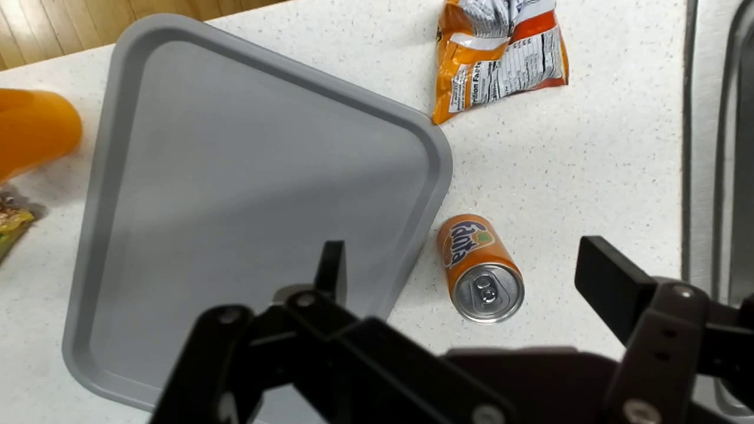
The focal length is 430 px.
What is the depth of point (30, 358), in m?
0.48
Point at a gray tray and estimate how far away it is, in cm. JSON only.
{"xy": [265, 146], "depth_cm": 39.3}
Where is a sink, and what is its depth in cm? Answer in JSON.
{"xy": [707, 118], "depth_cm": 37.6}
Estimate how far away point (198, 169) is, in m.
0.40
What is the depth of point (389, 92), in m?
0.38
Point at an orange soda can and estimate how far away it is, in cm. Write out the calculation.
Location: (480, 267)
Edges: (446, 276), (512, 260)
Size in pixels = √((512 - 446)² + (276 - 260)²) = 68 px
Real size ≈ 5.1 cm
Distance = focal length · real size / size in pixels = 430 · 5.1 / 68 = 32.2 cm
